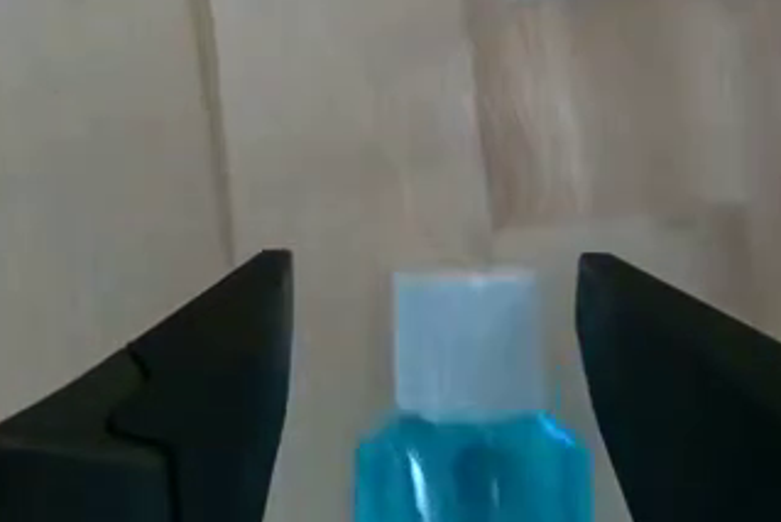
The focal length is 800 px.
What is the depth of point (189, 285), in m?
0.13
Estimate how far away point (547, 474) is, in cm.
11.2
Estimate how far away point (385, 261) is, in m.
0.13
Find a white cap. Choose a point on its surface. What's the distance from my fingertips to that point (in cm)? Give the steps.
Where the fingertips would meet: at (437, 282), depth ≈ 10.9 cm
White cap: at (466, 314), depth ≈ 11.2 cm
Ahead = object depth - fingertip depth = 11.2 - 10.9 = 0.3 cm
Right of the fingertips ≈ 0.4 cm
Down from the fingertips ≈ 0.5 cm
Total distance = √(ahead² + right² + down²) = √(0.3² + 0.4² + 0.5²) = 0.7 cm
